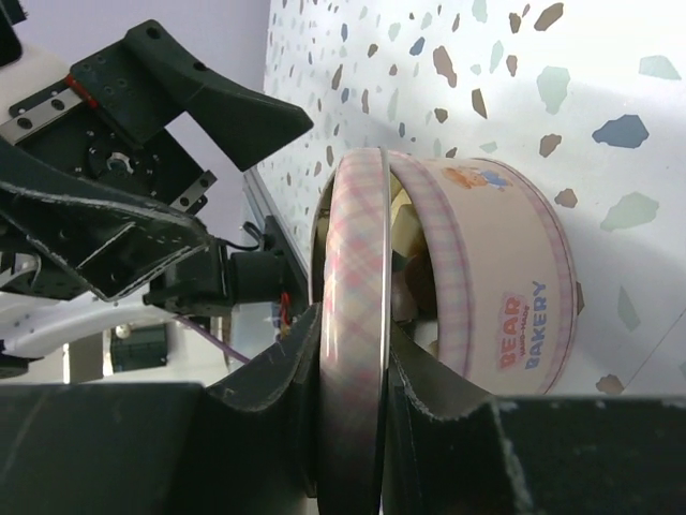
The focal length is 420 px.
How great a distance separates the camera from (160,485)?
1.34 inches

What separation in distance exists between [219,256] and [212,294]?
0.147 ft

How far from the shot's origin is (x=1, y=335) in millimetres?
461

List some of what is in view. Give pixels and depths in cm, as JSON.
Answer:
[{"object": "tin", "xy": [504, 279], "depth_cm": 15.2}, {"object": "lid", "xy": [354, 269], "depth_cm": 9.6}]

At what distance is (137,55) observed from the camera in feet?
0.798

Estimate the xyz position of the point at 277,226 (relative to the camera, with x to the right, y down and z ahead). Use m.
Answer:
(-0.098, -0.049, 0.555)

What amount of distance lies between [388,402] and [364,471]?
15 mm

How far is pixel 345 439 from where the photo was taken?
0.294 ft

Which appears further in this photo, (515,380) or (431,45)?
(431,45)

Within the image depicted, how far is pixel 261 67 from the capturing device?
0.645 meters

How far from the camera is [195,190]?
0.269 metres

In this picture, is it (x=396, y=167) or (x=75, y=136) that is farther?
(x=75, y=136)

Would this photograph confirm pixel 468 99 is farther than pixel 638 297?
Yes

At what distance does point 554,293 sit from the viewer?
0.528 ft

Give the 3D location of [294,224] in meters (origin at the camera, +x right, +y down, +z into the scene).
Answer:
(-0.069, -0.047, 0.508)

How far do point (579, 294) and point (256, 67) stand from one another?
61.6 cm

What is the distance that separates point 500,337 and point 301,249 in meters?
0.356

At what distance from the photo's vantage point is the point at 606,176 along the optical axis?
0.152 meters
